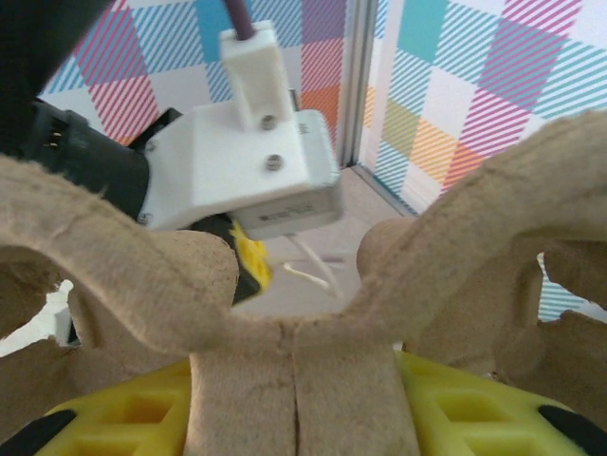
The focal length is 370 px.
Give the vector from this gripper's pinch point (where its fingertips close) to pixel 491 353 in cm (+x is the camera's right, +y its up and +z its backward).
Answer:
(4.8, 0.3, -0.2)

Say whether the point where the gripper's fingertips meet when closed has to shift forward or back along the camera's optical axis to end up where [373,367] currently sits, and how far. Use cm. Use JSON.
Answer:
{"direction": "back", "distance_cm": 3.3}

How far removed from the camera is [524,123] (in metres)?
0.475

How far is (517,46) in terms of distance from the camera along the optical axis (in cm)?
45.3

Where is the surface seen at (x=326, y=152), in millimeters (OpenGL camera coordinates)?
(10, 27, -131)

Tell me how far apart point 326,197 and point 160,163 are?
0.070 metres

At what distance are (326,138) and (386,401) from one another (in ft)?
0.317

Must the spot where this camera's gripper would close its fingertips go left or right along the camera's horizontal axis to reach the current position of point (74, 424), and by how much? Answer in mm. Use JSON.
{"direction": "left", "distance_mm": 38}

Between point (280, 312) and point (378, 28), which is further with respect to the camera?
point (378, 28)

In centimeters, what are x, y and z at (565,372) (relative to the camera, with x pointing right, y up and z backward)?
(6.8, -3.6, -9.4)

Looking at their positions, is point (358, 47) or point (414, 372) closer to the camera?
point (414, 372)

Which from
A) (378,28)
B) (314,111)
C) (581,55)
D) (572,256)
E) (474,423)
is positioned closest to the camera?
(474,423)

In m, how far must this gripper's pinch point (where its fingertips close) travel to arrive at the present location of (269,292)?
0.490

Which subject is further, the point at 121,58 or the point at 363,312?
the point at 121,58

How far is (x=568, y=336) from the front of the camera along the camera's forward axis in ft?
0.310

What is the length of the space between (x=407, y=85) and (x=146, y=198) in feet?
1.955

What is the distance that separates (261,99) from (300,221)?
0.154 feet

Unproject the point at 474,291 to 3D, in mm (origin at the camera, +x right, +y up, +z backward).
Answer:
(42, -15, -90)

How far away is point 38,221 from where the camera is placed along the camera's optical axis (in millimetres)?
53

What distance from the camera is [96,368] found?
3.71 inches

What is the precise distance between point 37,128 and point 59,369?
0.251 ft

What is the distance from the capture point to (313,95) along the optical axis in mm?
725

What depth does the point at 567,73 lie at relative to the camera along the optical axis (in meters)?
0.414

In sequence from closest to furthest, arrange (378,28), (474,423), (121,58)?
(474,423)
(121,58)
(378,28)

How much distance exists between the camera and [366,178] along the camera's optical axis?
0.800 m

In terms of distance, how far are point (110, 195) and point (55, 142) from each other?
0.081ft

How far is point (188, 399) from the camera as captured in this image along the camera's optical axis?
6.7 centimetres
